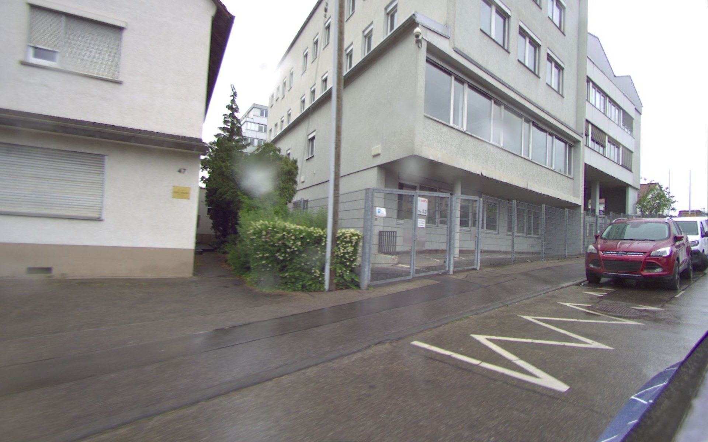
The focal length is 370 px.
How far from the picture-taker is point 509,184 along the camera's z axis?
50.6ft

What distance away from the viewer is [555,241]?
22248 mm

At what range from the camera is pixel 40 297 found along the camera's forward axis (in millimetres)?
6125

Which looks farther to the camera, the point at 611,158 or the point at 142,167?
the point at 611,158

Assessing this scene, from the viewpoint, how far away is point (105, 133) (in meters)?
8.20

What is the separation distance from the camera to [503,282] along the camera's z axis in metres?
8.78

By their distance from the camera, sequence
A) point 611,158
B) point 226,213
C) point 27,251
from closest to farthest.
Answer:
1. point 27,251
2. point 226,213
3. point 611,158

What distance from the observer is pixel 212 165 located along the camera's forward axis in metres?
12.0

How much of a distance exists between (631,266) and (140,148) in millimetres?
11981

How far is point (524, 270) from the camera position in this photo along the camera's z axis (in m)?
11.0

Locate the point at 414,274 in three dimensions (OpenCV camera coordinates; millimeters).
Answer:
(1557, 1342, 8763)

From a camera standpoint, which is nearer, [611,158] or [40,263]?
[40,263]

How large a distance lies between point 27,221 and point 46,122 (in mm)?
2112

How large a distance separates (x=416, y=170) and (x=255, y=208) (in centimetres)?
649

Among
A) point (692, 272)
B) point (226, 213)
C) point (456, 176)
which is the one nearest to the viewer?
point (692, 272)

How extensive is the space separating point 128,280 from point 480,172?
37.7 ft

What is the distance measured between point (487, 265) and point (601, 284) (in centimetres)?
297

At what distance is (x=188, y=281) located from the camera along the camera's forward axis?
8566 mm

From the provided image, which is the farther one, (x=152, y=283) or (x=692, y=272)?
(x=692, y=272)

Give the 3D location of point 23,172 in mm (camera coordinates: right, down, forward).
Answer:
(-7138, -936, 8015)

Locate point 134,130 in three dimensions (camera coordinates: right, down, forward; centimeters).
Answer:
(-522, -201, 889)

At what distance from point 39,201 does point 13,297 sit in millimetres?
2999

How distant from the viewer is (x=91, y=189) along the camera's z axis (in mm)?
8541
